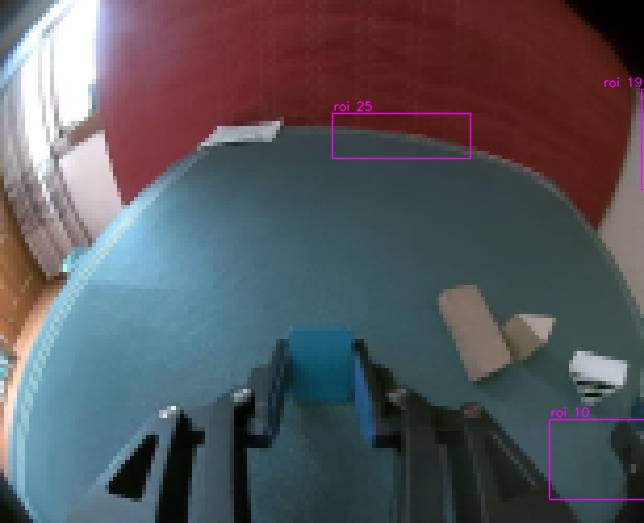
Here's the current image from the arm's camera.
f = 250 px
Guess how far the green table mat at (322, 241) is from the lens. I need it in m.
approx. 0.186 meters
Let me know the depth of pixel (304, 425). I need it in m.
approx. 0.102 meters
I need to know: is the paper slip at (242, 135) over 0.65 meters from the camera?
no
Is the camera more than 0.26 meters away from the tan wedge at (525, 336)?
no
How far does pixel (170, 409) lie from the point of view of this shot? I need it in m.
approx. 0.064 meters
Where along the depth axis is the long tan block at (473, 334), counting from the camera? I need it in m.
approx. 0.118 meters
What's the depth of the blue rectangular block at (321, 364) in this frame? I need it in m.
approx. 0.106 meters
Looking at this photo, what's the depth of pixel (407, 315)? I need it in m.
approx. 0.142 meters
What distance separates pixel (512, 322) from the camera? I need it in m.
approx. 0.113 meters
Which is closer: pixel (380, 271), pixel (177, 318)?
pixel (177, 318)
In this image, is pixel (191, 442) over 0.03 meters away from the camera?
yes
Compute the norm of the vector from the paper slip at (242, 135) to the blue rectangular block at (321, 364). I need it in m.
approx. 0.409 meters
